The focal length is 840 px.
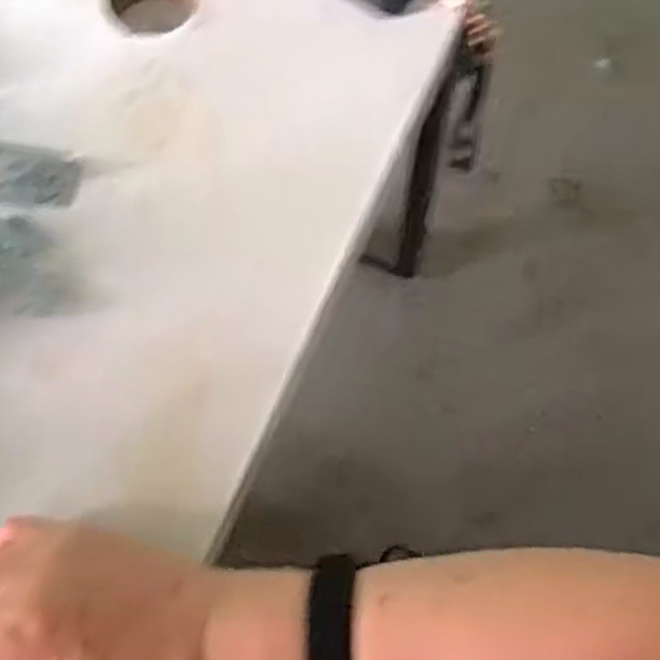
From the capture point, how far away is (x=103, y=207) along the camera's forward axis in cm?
50.5

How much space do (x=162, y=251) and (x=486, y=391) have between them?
90.0 centimetres

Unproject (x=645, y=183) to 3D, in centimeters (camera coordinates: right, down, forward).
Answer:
(60.2, -27.3, 160.9)

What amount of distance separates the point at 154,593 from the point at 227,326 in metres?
0.160

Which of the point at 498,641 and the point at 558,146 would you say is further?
the point at 558,146

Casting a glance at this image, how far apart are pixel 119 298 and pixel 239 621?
0.677 feet

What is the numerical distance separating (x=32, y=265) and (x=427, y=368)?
875 mm

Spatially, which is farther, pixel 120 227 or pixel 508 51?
pixel 508 51

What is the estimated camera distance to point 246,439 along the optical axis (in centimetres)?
45.5

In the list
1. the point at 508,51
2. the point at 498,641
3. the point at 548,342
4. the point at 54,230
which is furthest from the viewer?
the point at 508,51

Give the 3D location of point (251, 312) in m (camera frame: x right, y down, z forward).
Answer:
(-0.044, -0.009, 0.474)

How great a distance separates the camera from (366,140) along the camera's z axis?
521mm

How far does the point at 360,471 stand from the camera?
45.39 inches

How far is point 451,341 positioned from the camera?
50.91 inches

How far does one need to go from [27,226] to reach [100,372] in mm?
99

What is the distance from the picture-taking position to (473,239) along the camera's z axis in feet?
4.153

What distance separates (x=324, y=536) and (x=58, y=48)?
0.757 meters

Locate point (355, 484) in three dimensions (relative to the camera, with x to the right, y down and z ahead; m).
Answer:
(0.036, 0.218, 1.154)

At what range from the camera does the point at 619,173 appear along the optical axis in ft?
5.310

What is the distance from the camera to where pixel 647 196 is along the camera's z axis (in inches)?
63.34

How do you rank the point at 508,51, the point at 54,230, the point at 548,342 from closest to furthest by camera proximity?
1. the point at 54,230
2. the point at 548,342
3. the point at 508,51

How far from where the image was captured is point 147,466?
0.449 m

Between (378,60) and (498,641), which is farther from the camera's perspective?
(378,60)
